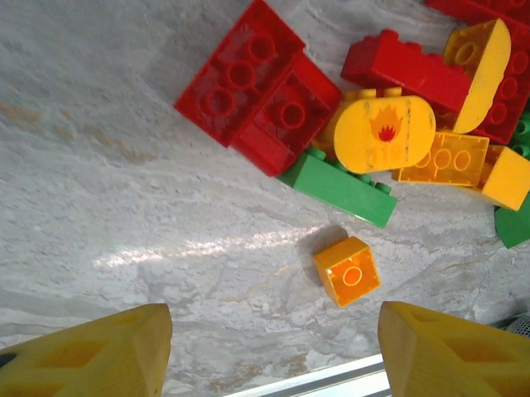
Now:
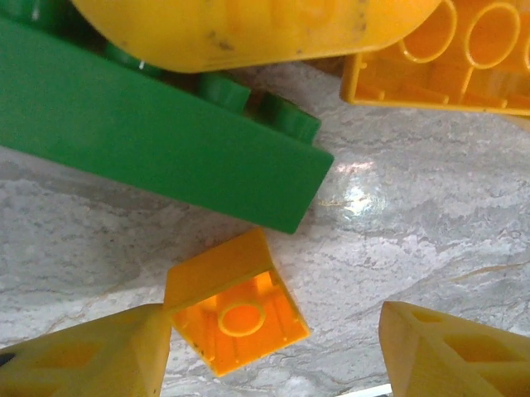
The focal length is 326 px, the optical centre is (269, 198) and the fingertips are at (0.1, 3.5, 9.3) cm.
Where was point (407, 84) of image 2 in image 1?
[413, 174]
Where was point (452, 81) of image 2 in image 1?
[430, 173]
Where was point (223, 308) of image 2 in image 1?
[345, 270]
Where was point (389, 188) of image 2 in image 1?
[405, 218]
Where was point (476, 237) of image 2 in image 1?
[447, 246]
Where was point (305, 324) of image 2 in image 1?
[378, 279]
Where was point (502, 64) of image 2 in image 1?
[447, 167]
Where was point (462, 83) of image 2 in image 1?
[434, 174]
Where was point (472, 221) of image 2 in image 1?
[444, 236]
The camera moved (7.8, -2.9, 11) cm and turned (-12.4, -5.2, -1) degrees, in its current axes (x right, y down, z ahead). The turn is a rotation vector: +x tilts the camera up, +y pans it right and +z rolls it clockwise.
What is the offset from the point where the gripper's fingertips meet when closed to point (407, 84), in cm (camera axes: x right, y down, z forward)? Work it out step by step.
Match in image 1: (413, 174)
Lens distortion: too large to triangulate
Estimated depth ≈ 7.4 cm
Right of the camera = (x - centre x) * depth / focal length = (407 - 269) * 7.4 / 326 = 3.1 cm
Down from the camera = (y - centre y) * depth / focal length = (84 - 198) * 7.4 / 326 = -2.6 cm
From the fingertips = (right, down, depth) - fingertips = (3.1, -2.6, 7.4) - (0.1, 3.5, 9.3) = (3.0, -6.1, -1.9) cm
Is that point where the fingertips would close? no
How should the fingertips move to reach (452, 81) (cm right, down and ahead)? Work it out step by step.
Match in image 1: (430, 173)
Lens distortion: small, but there's too little parallax to triangulate reliably
Estimated depth ≈ 7.6 cm
Right of the camera = (x - centre x) * depth / focal length = (452 - 269) * 7.6 / 326 = 4.3 cm
Down from the camera = (y - centre y) * depth / focal length = (81 - 198) * 7.6 / 326 = -2.7 cm
From the fingertips = (right, down, depth) - fingertips = (4.3, -2.7, 7.6) - (0.1, 3.5, 9.3) = (4.2, -6.2, -1.7) cm
Is that point where the fingertips would close? no
